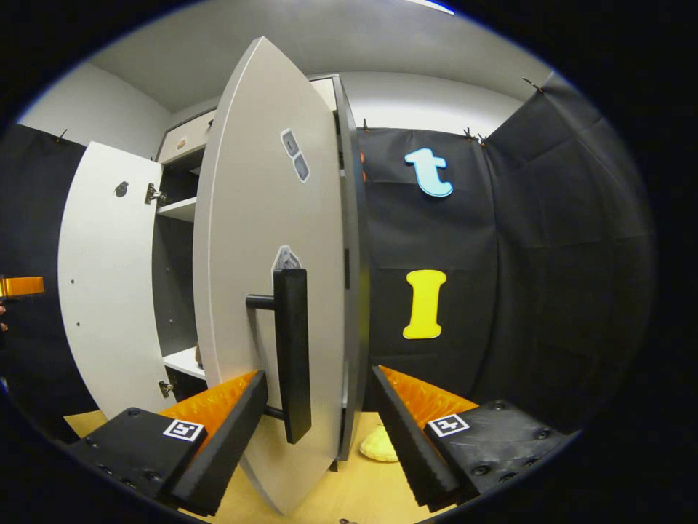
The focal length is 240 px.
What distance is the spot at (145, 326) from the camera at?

It's roughly 37.6 centimeters from the lens.

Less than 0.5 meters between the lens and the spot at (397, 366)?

no

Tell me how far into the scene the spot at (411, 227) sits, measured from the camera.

Looks like 91.0 centimeters.

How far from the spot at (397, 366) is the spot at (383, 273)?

Roughly 44.8 centimeters in a straight line.

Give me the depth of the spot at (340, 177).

35.7 centimeters or so.

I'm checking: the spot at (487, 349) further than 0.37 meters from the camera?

yes

